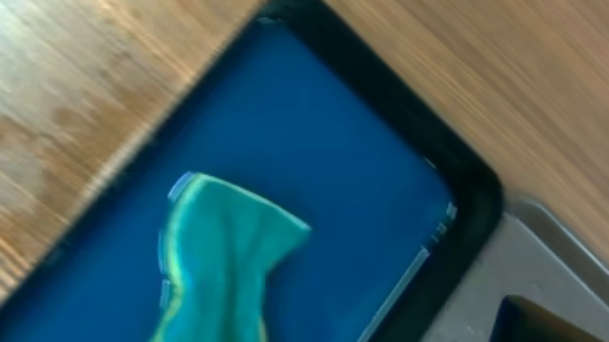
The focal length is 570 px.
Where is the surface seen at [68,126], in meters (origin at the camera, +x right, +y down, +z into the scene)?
(-0.125, -0.023, 0.285)

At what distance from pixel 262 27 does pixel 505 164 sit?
18.9cm

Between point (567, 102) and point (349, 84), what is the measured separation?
0.567 feet

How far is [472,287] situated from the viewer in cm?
38.5

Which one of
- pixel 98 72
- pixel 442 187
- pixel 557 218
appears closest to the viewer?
pixel 98 72

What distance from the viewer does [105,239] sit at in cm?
29.0

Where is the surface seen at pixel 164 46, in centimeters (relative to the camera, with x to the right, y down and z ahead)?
(-7.8, -7.0, 30.7)

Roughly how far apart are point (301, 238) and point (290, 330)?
6.2cm

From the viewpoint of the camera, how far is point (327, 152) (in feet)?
1.118

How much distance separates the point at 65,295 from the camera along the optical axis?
282 millimetres

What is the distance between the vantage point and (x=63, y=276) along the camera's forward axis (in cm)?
28.1

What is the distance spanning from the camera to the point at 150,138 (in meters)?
0.298

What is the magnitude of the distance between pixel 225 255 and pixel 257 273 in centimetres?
1.9

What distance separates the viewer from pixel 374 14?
36.2cm

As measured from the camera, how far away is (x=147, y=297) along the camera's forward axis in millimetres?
299

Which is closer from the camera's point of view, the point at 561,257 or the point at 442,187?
the point at 442,187

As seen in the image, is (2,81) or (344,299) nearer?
(2,81)

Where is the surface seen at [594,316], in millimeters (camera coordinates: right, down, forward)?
(191, 97, 424)

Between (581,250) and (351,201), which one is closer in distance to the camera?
(351,201)

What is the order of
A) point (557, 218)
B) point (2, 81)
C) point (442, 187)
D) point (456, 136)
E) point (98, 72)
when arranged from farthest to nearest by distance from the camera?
point (557, 218) > point (442, 187) > point (456, 136) > point (98, 72) > point (2, 81)

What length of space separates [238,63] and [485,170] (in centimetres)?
15.2

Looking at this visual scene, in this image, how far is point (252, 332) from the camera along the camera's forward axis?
0.966 ft
